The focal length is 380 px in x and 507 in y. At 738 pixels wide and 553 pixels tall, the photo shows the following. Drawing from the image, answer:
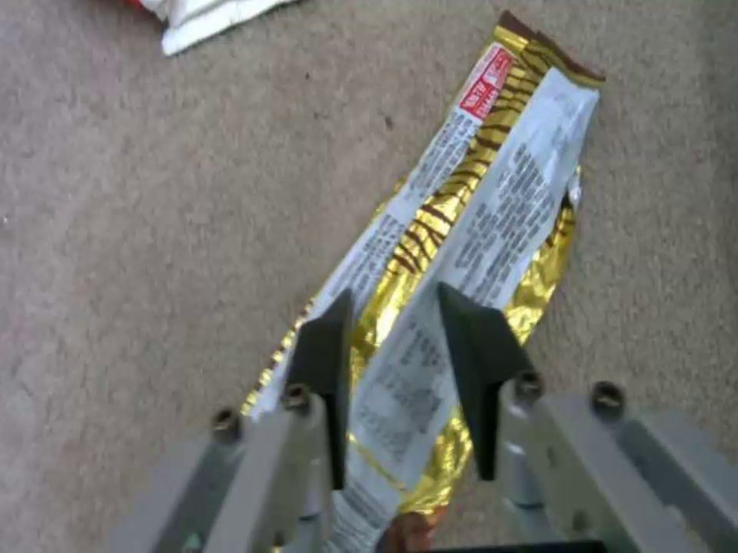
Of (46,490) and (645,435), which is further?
(46,490)

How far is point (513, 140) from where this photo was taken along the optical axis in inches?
5.56

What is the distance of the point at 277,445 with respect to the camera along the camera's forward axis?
0.236 ft

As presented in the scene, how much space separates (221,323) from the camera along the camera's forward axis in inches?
5.62

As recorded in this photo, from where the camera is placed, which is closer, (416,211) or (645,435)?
(645,435)

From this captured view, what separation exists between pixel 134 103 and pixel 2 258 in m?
0.067

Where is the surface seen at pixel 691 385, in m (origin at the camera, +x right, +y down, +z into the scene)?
(0.121, 0.032, 0.141)

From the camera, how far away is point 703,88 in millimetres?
166

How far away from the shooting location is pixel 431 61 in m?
0.167

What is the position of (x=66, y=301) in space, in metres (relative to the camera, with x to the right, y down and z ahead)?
(-0.116, 0.008, 0.143)

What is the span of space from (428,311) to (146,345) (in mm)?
105

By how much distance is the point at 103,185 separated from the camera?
0.502ft

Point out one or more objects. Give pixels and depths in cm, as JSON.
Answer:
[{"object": "foil wrapper", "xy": [461, 223], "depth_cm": 13.7}]

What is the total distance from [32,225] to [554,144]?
0.204 meters

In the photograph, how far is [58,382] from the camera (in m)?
0.138

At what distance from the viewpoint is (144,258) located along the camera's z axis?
14.7cm
